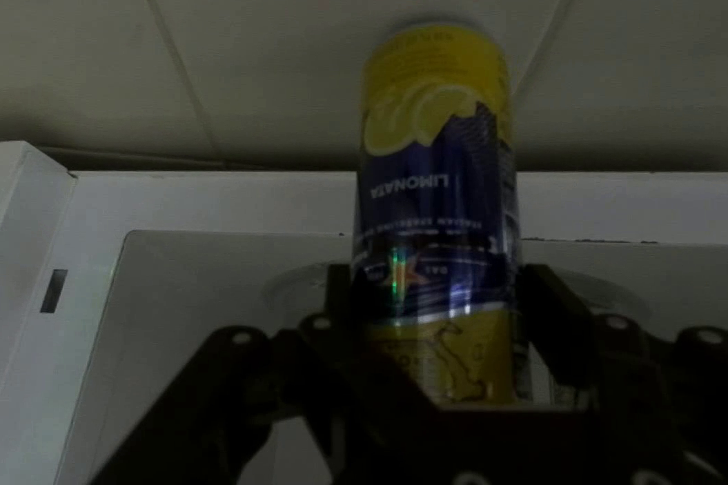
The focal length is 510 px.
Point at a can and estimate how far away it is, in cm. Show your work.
Pixel: (437, 204)
Edge pixels: (355, 221), (516, 210)
Span in pixels = √((516 − 355)² + (221 − 210)²) = 161 px
Real span ≈ 5.1 cm
Distance = focal length × real span ÷ span in pixels = 510 × 5.1 ÷ 161 = 16.2 cm
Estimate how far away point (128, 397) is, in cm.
28.6
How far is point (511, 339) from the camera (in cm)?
14.2
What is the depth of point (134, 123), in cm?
27.8
